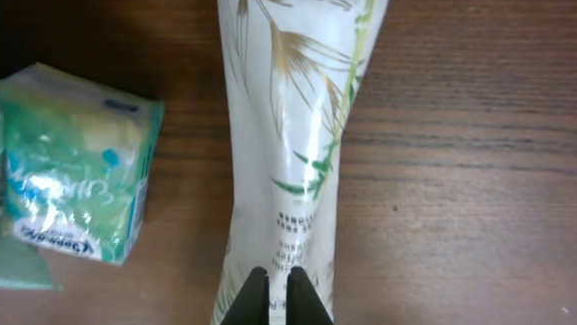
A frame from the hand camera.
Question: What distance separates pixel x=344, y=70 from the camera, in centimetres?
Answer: It's about 9.2 cm away.

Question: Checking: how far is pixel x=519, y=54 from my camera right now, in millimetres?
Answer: About 130 mm from the camera.

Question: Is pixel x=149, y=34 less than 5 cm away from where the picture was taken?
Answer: No

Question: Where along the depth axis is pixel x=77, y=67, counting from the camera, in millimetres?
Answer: Maybe 127 mm.

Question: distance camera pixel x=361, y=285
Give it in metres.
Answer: About 0.194 m.

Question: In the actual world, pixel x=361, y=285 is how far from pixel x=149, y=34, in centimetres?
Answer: My estimate is 17.1 cm.

